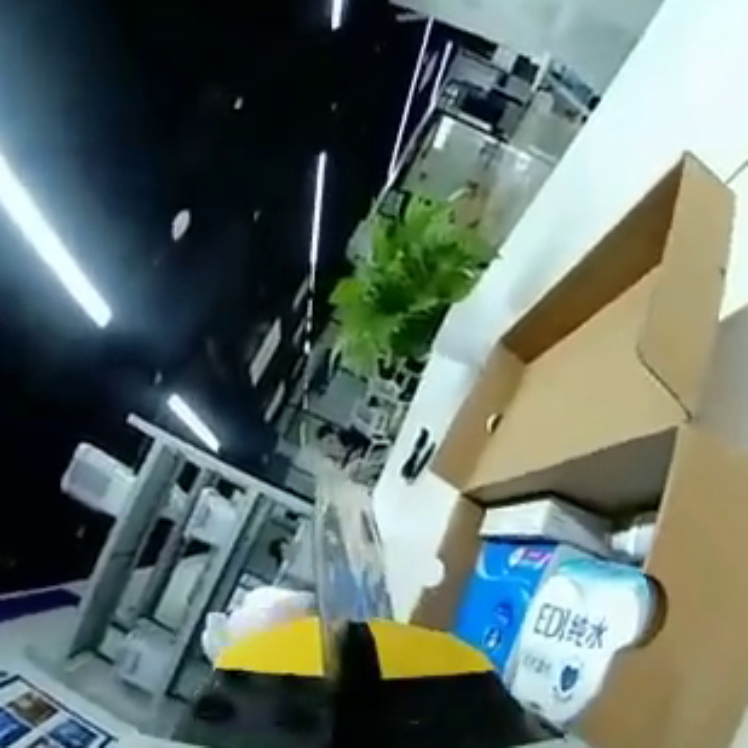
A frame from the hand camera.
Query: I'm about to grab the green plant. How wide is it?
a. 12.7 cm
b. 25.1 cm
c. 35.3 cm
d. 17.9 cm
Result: d
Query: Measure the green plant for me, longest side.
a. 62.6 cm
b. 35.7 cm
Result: b
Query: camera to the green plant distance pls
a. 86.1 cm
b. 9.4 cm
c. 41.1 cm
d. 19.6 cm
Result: a
